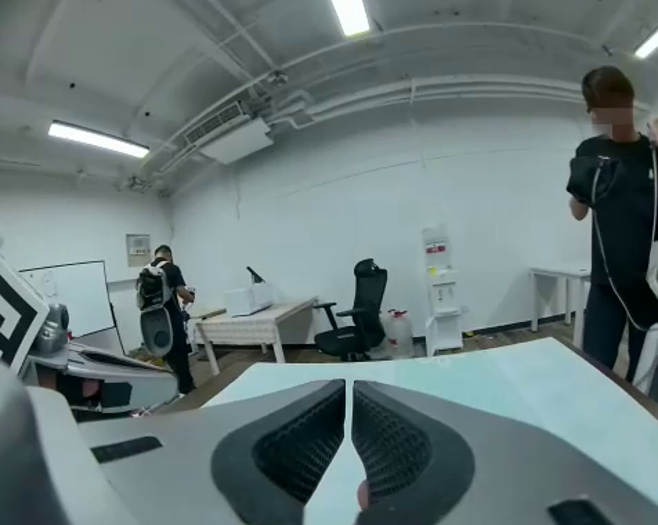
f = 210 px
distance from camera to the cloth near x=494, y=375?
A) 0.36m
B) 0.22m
A
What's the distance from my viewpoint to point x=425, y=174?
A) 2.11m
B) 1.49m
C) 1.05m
A
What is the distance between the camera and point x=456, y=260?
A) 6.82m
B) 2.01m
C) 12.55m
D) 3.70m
B
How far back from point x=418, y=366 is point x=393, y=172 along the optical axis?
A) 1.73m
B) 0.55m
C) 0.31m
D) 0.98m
A
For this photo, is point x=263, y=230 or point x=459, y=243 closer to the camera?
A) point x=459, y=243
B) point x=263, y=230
A
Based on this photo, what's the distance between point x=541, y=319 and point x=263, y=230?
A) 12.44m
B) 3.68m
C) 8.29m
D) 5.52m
B
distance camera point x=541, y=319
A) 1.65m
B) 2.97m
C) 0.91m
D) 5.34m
A
